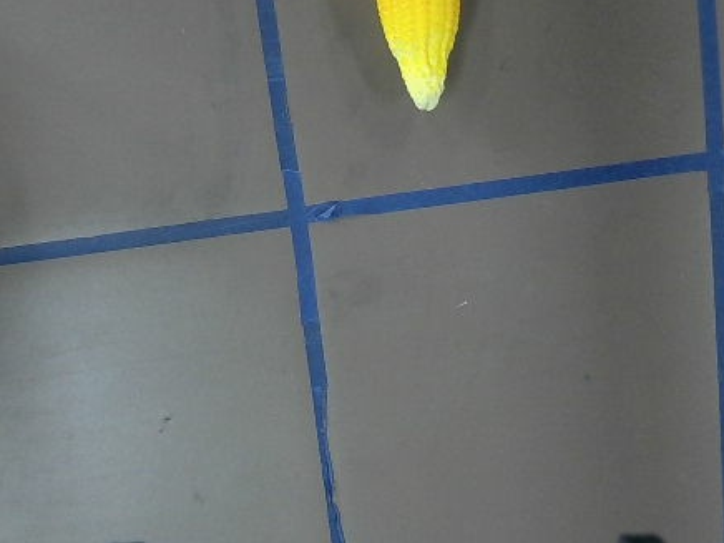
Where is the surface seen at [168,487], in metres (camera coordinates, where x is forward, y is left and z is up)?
(0.463, 0.118, -0.132)

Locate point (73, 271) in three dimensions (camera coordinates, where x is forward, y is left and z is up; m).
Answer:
(0.439, 0.167, 0.000)

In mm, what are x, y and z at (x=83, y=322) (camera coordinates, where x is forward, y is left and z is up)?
(444, 163, -30)

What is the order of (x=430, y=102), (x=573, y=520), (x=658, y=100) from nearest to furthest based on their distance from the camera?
(x=430, y=102) → (x=658, y=100) → (x=573, y=520)

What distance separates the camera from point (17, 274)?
0.438 m

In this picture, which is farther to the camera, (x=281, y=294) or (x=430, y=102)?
(x=281, y=294)

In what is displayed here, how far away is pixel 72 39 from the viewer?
0.417m

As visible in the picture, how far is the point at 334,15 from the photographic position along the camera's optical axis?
422 millimetres

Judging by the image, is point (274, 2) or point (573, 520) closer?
point (274, 2)

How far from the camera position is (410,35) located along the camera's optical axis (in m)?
0.389

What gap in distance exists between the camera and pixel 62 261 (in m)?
0.438

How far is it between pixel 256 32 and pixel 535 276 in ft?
0.686

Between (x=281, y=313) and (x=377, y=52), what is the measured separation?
0.514 ft

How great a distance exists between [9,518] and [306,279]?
0.238 meters

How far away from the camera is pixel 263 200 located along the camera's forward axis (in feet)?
1.434

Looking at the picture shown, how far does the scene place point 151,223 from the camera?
1.431 feet

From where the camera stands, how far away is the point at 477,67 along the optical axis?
430 mm

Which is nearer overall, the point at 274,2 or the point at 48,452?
the point at 274,2

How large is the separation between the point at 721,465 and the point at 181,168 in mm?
367

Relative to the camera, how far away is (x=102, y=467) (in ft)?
1.508

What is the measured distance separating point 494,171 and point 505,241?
4.0 centimetres

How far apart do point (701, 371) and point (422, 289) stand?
6.80 inches

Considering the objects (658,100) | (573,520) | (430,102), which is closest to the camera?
(430,102)
